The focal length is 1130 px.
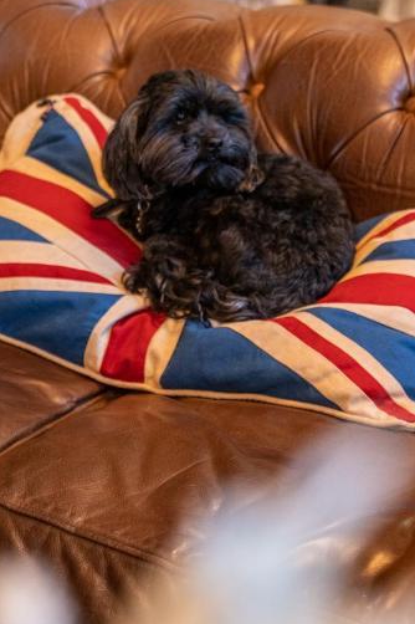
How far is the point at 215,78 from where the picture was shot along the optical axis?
1783mm

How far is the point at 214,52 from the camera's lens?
1.93 metres

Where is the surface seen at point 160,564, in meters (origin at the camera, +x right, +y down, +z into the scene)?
(-0.05, 0.28, 1.28)

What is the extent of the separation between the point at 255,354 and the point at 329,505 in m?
0.29

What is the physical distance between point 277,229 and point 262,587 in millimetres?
641

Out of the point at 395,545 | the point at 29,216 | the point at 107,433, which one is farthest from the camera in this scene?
the point at 29,216

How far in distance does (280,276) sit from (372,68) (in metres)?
0.39

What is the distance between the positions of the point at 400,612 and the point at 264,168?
820 mm

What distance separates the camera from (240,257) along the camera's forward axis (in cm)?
171

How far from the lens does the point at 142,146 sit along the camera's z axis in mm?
1735

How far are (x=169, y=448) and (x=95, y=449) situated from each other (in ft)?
0.31

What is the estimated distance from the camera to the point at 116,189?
5.83ft

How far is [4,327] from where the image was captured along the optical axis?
5.70 ft

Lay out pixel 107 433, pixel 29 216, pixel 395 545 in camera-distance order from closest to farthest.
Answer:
1. pixel 395 545
2. pixel 107 433
3. pixel 29 216

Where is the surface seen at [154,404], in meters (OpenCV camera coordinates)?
(-0.07, 0.13, 1.58)

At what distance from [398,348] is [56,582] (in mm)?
543

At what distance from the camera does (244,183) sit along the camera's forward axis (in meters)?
1.76

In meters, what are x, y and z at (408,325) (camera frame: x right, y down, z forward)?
(0.27, 0.02, 1.56)

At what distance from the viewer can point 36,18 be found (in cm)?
209

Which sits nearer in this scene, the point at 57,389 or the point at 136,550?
the point at 136,550

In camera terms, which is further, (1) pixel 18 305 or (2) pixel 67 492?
(1) pixel 18 305

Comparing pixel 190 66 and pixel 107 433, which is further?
pixel 190 66

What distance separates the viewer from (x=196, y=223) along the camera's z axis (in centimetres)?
179
